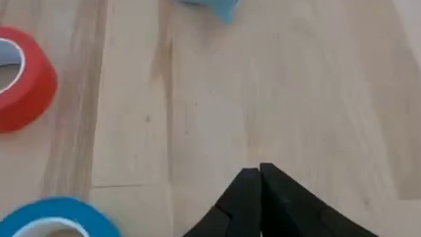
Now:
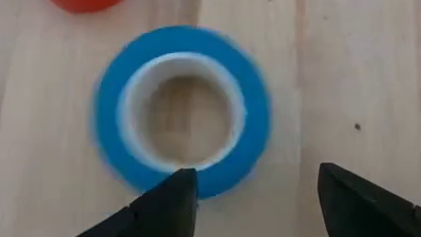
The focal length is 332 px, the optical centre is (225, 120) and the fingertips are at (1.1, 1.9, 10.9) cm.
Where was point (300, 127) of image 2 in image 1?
[172, 209]
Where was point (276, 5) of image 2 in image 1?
[153, 124]
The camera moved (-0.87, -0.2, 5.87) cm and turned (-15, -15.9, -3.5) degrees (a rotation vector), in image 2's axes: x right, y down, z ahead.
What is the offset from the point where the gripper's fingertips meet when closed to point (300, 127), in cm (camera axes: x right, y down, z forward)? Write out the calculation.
In image 1: (172, 209)
Lens distortion: small
Without the rotation = (172, 209) rotated by (15, 15.9, 3.5) degrees = (263, 119)
Disparity in x = 263 - 300 = -37 px
Pixels from centre = 263 - 225 = 38 px
Depth = (focal length × move right - pixels from centre × move ahead) / disparity = (332 × (-0.87) - 38 × 5.87) / (-37) = (-288.84 - 223.06) / (-37) = -511.9 / (-37) = 13.8 cm
Right of the camera = (x - centre x) × depth / focal length = (300 - 225) × 13.8 / 332 = 3.1 cm
Down from the camera = (y - centre y) × depth / focal length = (127 - 120) × 13.8 / 332 = 0.3 cm
From the fingertips = (right, down, depth) - fingertips = (3.1, 0.3, 13.8) - (1.1, 1.9, 10.9) = (2.0, -1.6, 2.9) cm
Between the fingers? no
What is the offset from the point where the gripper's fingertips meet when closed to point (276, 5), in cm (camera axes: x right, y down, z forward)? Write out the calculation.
In image 1: (153, 124)
Lens distortion: small
Without the rotation = (153, 124) rotated by (15, 15.9, 3.5) degrees = (249, 34)
Disparity in y = 34 - 5 = 29 px
Pixels from centre = 34 - 120 = -86 px
Depth = (focal length × move down - pixels from centre × move ahead) / disparity = (332 × (-0.2) - (-86) × 5.87) / 29 = (-66.4 - (-504.82)) / 29 = 438.42 / 29 = 15.1 cm
Right of the camera = (x - centre x) × depth / focal length = (276 - 225) × 15.1 / 332 = 2.3 cm
Down from the camera = (y - centre y) × depth / focal length = (5 - 120) × 15.1 / 332 = -5.2 cm
From the fingertips = (right, down, depth) - fingertips = (2.3, -5.2, 15.1) - (1.1, 1.9, 10.9) = (1.2, -7.1, 4.2) cm
Between the fingers? no
